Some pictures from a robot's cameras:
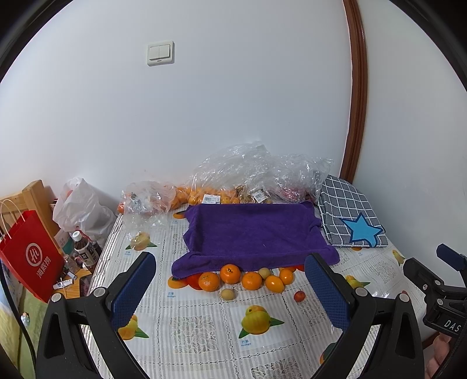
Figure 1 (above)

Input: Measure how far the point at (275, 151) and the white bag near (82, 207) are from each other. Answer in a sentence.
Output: It's about 74.0 centimetres.
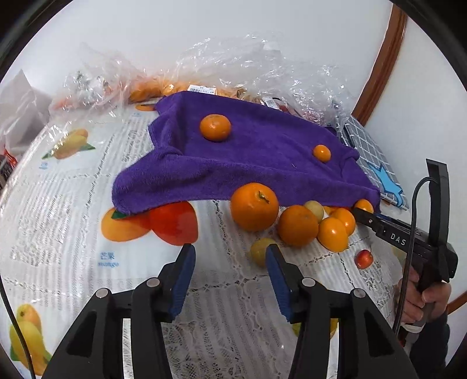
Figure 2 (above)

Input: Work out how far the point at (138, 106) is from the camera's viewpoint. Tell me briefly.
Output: Approximately 26.2 centimetres.
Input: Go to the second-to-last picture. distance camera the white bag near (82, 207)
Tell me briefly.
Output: Approximately 45.4 centimetres.
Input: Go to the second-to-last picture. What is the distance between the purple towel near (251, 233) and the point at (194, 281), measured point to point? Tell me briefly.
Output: About 20.5 centimetres apart.
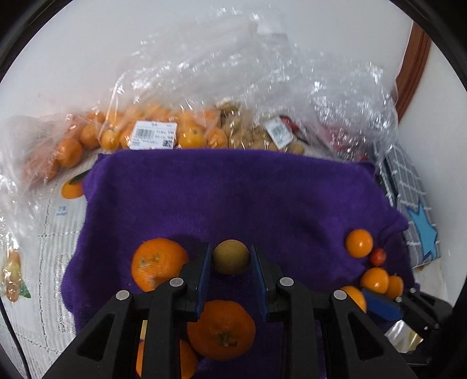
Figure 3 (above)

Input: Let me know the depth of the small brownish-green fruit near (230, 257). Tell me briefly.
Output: 11.3 centimetres.
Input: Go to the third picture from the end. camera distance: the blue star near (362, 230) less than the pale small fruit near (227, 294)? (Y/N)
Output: N.
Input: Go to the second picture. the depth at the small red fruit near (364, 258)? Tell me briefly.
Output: 15.7 centimetres or so.
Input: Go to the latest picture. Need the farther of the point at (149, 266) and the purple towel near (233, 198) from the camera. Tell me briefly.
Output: Farther: the purple towel near (233, 198)
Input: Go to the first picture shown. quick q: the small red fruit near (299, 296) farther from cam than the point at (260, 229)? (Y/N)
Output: N.
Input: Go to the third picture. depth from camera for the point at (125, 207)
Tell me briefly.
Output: Estimated at 14.0 centimetres.
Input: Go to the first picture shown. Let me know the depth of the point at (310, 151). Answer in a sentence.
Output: The depth is 69.1 centimetres.
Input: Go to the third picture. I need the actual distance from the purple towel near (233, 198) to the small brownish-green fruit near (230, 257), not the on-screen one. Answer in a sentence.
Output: They're about 7.5 centimetres apart.
